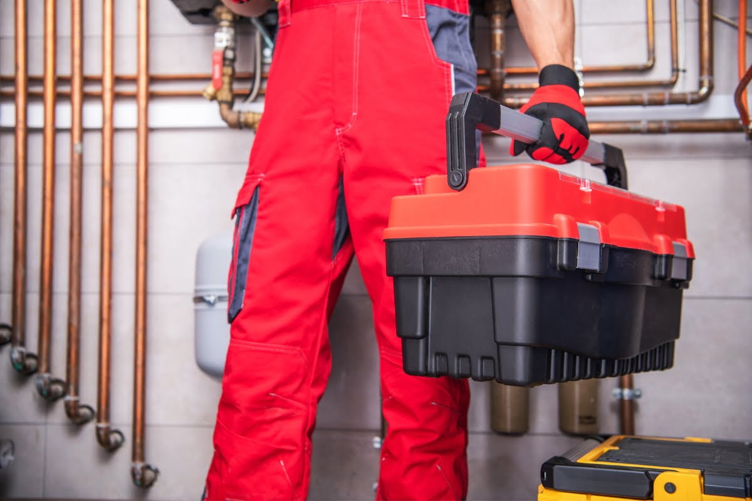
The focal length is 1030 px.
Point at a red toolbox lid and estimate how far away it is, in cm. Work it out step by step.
Position in the image: (537, 209)
Edge pixels: (392, 202), (684, 218)
Size in the image = √((684 - 392)² + (218 - 202)²) = 292 px
Actual size ≈ 35.2 cm
Depth = focal length × actual size / size in the image = 1030 × 35.2 / 292 = 124.2 cm
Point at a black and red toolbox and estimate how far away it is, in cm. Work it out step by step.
Position in the image: (532, 264)
Edge pixels: (386, 230), (681, 300)
Size in the image = √((681 - 386)² + (300 - 230)²) = 303 px
Actual size ≈ 36.9 cm
Depth = focal length × actual size / size in the image = 1030 × 36.9 / 303 = 125.4 cm
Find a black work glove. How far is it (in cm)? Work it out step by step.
Position in the image: (556, 118)
Edge pixels: (554, 163), (559, 64)
Size in the image = √((559 - 554)² + (163 - 64)²) = 99 px
Actual size ≈ 13.6 cm
Depth = focal length × actual size / size in the image = 1030 × 13.6 / 99 = 141.5 cm
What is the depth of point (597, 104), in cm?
205.8
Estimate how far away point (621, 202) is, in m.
1.352
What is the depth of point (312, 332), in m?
1.589
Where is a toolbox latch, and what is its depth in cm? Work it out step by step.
Position in the image: (589, 248)
Edge pixels: (587, 225), (590, 270)
Size in the image = √((590 - 587)² + (270 - 225)²) = 45 px
Actual size ≈ 5.6 cm
Depth = focal length × actual size / size in the image = 1030 × 5.6 / 45 = 128.2 cm
